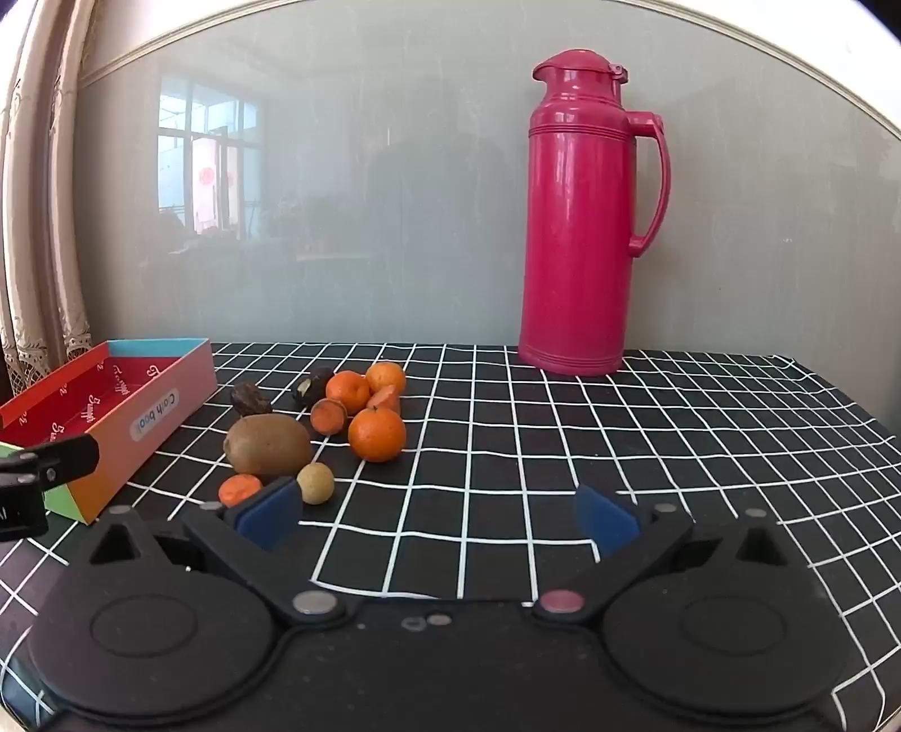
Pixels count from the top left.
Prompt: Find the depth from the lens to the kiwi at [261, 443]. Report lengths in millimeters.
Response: 254

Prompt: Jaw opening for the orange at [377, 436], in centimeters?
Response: 4.2

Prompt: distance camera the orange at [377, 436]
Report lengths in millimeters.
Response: 293

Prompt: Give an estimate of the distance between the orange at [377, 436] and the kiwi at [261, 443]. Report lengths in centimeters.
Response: 8.2

